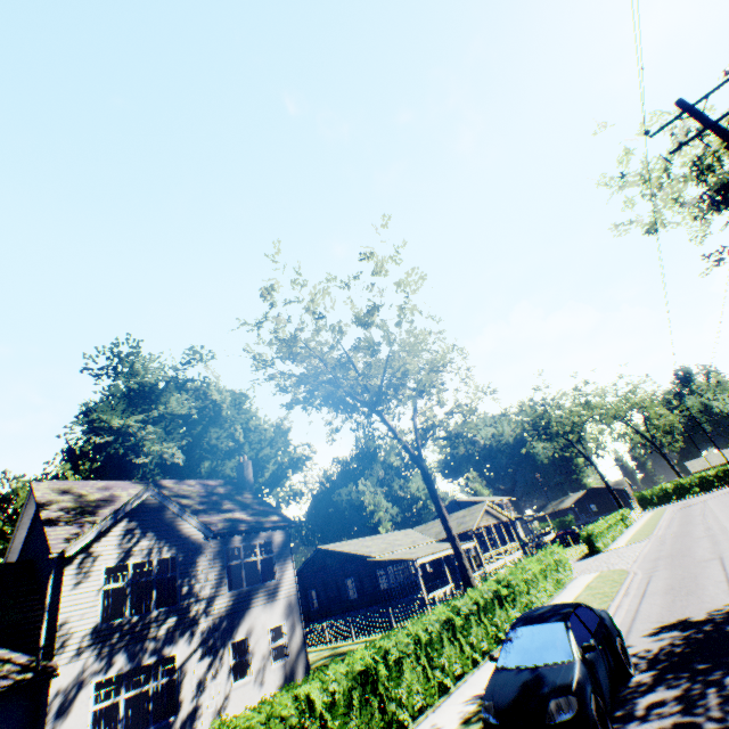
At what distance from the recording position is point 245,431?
55.8m

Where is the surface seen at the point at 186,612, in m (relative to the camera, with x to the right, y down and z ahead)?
(-7.42, 10.32, 15.18)

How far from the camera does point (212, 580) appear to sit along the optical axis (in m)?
16.5

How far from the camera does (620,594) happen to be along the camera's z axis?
47.9ft

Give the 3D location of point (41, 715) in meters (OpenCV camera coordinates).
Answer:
(-10.20, 11.09, 11.51)

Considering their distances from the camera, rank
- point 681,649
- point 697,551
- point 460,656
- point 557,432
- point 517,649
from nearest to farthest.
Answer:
point 517,649 → point 681,649 → point 460,656 → point 697,551 → point 557,432

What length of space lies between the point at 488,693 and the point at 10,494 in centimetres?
3920

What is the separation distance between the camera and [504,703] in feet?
20.8

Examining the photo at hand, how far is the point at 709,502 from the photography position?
4200 centimetres

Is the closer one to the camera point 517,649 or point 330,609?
point 517,649

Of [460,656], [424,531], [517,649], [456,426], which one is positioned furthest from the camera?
[424,531]

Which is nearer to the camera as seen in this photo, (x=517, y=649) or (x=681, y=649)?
(x=517, y=649)

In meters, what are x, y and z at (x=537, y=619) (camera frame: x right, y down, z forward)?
(3.79, 5.59, 8.00)

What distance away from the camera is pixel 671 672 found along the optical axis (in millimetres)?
7660

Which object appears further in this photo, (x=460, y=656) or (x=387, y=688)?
(x=460, y=656)

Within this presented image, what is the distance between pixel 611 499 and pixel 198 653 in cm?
9051

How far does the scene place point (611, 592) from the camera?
1516 cm

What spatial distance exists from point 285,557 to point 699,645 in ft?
55.7

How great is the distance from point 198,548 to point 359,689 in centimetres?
1149

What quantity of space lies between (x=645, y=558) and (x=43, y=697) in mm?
27707

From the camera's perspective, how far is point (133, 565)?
1497 cm

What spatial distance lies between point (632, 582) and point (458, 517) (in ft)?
80.5

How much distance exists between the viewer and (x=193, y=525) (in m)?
16.7
